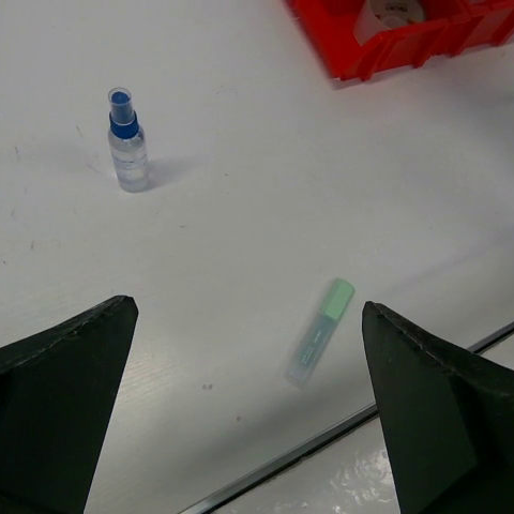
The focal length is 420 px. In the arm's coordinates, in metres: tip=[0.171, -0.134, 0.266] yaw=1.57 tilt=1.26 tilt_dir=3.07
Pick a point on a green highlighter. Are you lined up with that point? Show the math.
Green highlighter: at (320, 344)
Going straight down, the gripper lands at: (197, 376)
Offset right in the picture ≈ 0.119 m
Offset up in the picture ≈ 0.035 m
Picture right, in the arm's axes = (cos(yaw), sin(yaw)) = (cos(1.57), sin(1.57)) = (0.001, 1.000)
Picture up, in the arm's axes = (-sin(yaw), cos(yaw)) = (-1.000, 0.001)
Move = offset right × picture right + offset up × picture up = 0.119 × (0.001, 1.000) + 0.035 × (-1.000, 0.001) = (-0.035, 0.119) m
Goal = tip + move = (0.171, -0.134) + (-0.035, 0.119) = (0.136, -0.015) m
Length of the move = √((-0.035)² + 0.119²) = 0.124 m
Lined up (within 0.02 m)? 0.124 ≥ 0.02, so no
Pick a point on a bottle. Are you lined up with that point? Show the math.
Bottle: at (126, 139)
Going straight down, the gripper lands at: (197, 376)
Offset right in the picture ≈ -0.076 m
Offset up in the picture ≈ 0.182 m
Picture right, in the arm's axes = (cos(yaw), sin(yaw)) = (cos(1.57), sin(1.57)) = (0.001, 1.000)
Picture up, in the arm's axes = (-sin(yaw), cos(yaw)) = (-1.000, 0.001)
Move = offset right × picture right + offset up × picture up = -0.076 × (0.001, 1.000) + 0.182 × (-1.000, 0.001) = (-0.182, -0.076) m
Goal = tip + move = (0.171, -0.134) + (-0.182, -0.076) = (-0.011, -0.210) m
Length of the move = √((-0.182)² + (-0.076)²) = 0.197 m
Lined up (within 0.02 m)? 0.197 ≥ 0.02, so no
